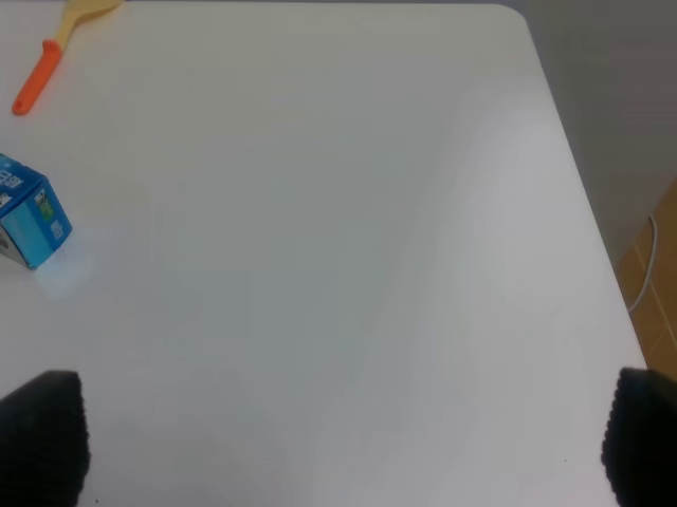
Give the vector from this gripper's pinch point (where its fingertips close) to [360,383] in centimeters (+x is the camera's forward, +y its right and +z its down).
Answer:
(27.0, 1.0, 4.7)

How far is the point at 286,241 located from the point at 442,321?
12.4 cm

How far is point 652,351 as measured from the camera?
1.264 metres

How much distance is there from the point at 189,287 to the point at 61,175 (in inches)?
5.84

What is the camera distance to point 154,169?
1.622ft

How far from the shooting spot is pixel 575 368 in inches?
15.89

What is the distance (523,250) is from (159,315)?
0.257m

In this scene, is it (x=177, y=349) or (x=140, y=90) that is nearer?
(x=177, y=349)

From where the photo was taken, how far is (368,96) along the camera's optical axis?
556 mm

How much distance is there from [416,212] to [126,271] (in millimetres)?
212

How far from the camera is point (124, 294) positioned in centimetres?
42.4

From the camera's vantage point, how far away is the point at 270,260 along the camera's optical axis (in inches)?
17.52

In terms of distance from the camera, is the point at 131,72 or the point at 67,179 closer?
the point at 67,179

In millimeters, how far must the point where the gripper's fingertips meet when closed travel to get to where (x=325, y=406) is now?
267

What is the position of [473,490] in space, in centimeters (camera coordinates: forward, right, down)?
(35.4, 7.6, 12.8)

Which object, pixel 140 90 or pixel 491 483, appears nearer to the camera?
pixel 491 483

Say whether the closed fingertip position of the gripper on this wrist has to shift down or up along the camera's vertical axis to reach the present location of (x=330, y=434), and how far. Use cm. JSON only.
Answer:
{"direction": "down", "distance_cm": 7.2}

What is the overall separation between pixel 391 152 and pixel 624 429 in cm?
41.2

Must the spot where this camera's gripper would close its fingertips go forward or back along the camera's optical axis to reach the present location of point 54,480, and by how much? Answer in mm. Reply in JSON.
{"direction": "back", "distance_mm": 22}

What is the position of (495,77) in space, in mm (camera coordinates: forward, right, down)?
(579, 144, -163)

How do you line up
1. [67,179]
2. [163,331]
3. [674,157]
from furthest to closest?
[674,157]
[67,179]
[163,331]

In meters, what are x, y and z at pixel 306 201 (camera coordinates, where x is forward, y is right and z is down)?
(0.481, -0.023, -0.043)

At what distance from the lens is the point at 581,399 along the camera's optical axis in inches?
15.38

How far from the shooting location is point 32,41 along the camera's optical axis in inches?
22.79

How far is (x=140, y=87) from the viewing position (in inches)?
21.67

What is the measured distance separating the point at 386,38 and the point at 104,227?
1.053 feet

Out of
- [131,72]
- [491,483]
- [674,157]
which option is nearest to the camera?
[491,483]
